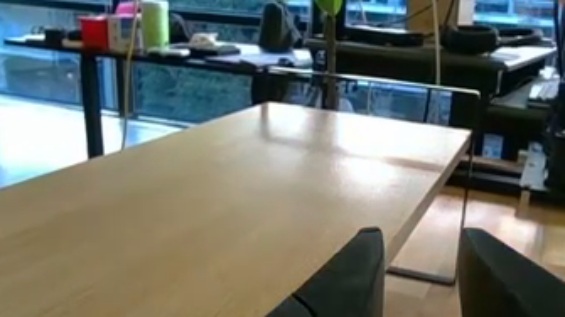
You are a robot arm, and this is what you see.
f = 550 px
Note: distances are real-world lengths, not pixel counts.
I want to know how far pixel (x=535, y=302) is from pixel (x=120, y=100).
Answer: 3830 millimeters
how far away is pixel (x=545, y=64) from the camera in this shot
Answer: 1351 millimeters
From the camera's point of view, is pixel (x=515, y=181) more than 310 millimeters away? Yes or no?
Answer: Yes
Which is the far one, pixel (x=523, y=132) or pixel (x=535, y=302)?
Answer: Pixel (x=523, y=132)
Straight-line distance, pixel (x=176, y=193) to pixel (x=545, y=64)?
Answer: 1319 millimeters
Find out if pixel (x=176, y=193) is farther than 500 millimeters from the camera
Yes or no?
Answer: No
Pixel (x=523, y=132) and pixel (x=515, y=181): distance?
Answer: 325 millimeters
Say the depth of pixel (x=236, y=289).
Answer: 201 millimeters
